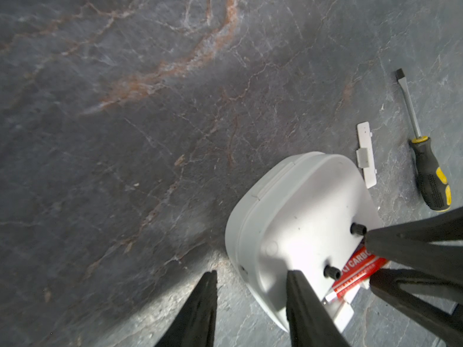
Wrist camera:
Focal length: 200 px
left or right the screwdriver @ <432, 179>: right
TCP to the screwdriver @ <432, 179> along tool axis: 12.9 centimeters
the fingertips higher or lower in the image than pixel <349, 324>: higher
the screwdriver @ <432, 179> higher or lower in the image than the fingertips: higher
